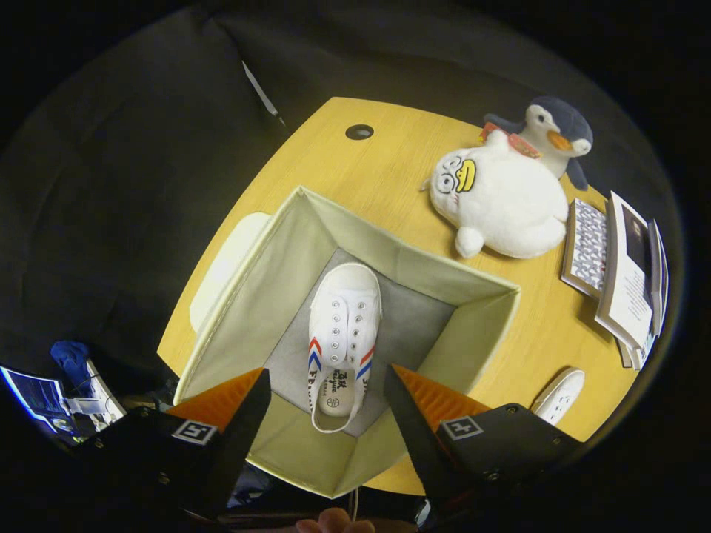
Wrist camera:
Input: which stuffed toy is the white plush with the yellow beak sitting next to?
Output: it's next to a dark grey and white penguin plush.
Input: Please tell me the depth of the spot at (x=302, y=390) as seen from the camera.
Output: 28.0 centimetres
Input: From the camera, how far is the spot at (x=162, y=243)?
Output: 55.5 centimetres
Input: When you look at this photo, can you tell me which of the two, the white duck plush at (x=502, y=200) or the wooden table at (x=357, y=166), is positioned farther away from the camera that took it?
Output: the wooden table
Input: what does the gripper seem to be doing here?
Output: it looks like it's either putting a shoe into a fabric bin or taking it out.
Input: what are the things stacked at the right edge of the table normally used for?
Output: reading
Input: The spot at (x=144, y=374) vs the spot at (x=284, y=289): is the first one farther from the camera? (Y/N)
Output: Y
